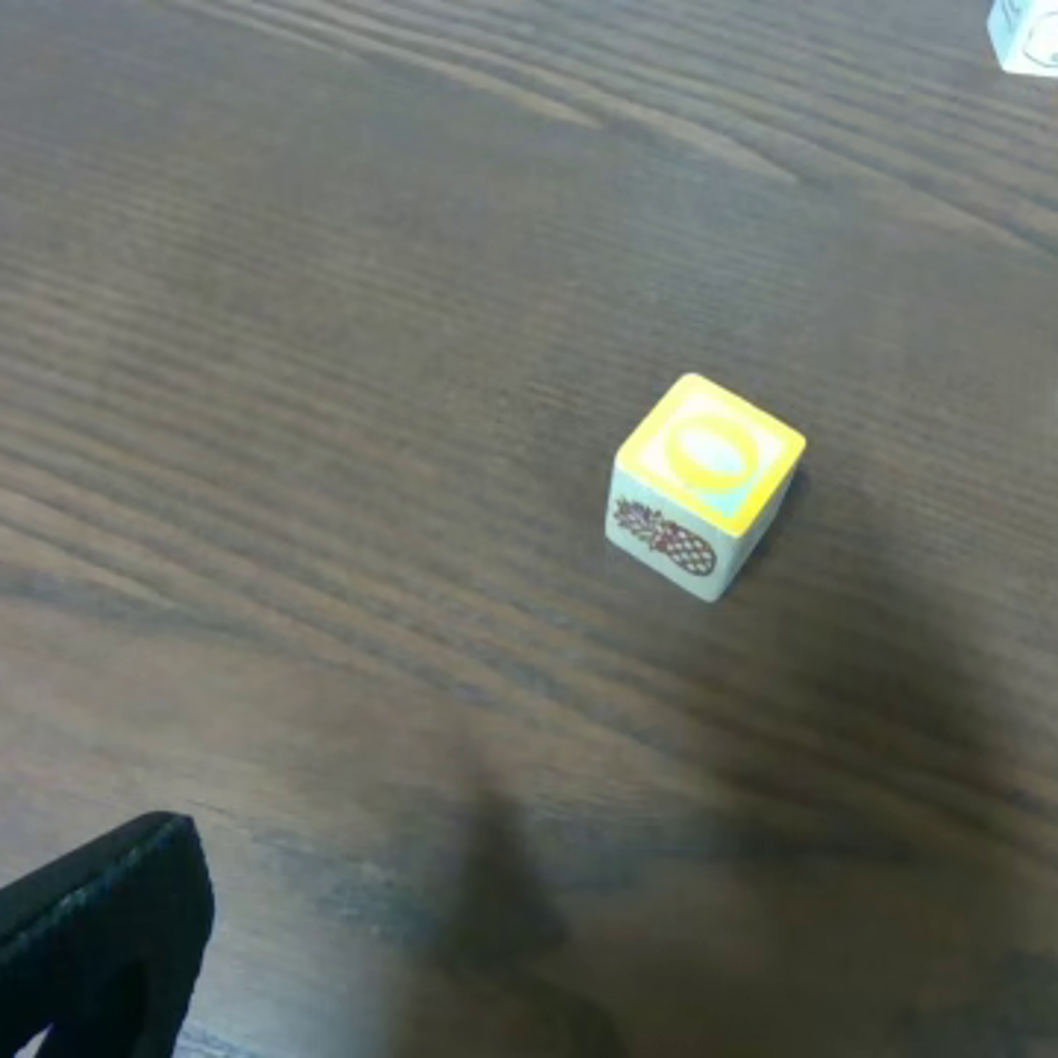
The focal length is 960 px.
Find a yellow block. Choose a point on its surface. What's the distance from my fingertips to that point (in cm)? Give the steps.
Where the fingertips would meet: at (627, 867), depth ≈ 9.5 cm
Yellow block: at (709, 451), depth ≈ 19.2 cm
Forward = object depth - fingertip depth = 19.2 - 9.5 = 9.7 cm
Right of the fingertips ≈ 1.6 cm
Down from the fingertips ≈ -5.0 cm
Distance = √(forward² + right² + down²) = √(9.7² + 1.6² + (-5.0)²) = 11.0 cm
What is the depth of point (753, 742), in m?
0.194
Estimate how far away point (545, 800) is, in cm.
18.4
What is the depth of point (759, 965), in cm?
17.3
